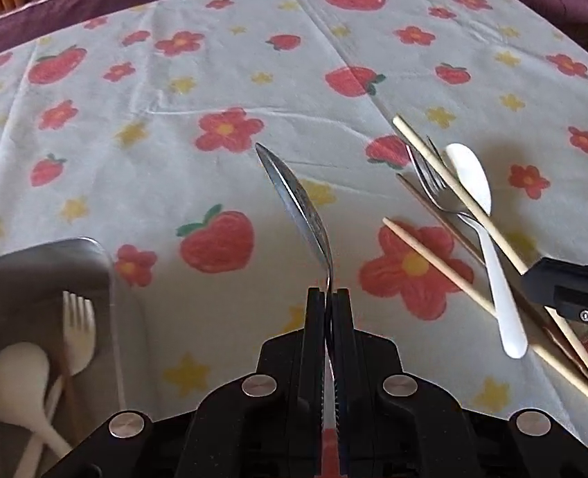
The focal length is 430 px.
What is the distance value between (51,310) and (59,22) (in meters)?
0.812

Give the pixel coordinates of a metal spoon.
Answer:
[295, 203]

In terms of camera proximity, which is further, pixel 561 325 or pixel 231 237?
pixel 231 237

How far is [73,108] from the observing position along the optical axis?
371 millimetres

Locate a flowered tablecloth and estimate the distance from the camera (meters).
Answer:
(191, 57), 0.404 meters

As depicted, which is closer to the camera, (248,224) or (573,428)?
(573,428)

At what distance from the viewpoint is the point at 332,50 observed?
400 mm

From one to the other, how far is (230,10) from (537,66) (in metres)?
0.371

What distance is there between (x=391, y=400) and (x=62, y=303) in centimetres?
23.4

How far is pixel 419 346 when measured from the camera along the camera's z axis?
22.6cm

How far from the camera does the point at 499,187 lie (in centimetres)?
28.7

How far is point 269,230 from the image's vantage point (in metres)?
0.276

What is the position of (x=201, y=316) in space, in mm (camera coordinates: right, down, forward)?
(-55, 46, 244)

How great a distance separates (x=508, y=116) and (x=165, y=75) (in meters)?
0.331

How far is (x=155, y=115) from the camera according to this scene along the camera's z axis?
35.2cm

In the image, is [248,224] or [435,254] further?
[248,224]

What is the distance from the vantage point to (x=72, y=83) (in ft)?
1.307

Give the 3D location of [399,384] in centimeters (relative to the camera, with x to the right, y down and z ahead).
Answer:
(2.1, 3.0, 8.1)

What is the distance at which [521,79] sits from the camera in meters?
0.368
